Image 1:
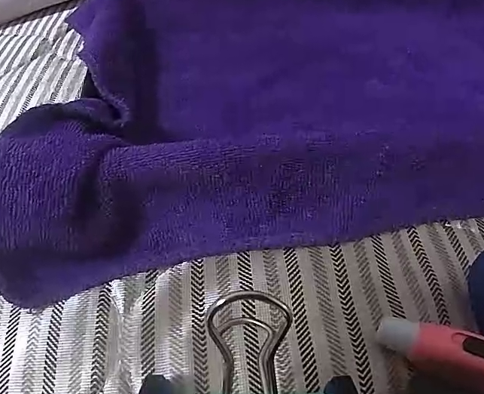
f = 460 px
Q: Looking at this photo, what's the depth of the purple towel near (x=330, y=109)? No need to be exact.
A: 212 mm
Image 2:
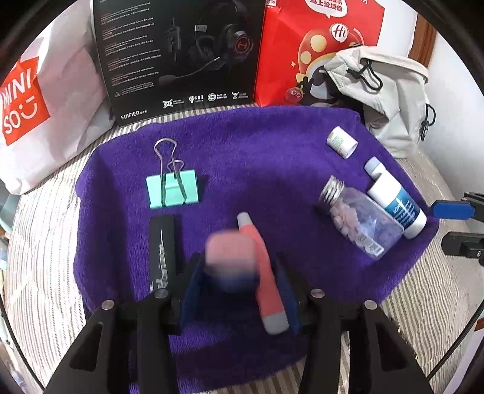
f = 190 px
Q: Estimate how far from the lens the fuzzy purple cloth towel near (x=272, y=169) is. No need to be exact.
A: 176 mm
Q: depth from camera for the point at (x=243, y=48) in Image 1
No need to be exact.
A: 256 mm
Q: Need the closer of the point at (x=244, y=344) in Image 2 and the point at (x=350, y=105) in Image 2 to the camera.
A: The point at (x=244, y=344) in Image 2
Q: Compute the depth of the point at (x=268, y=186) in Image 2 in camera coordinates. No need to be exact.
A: 166 mm
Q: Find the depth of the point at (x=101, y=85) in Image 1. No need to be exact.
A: 174 mm
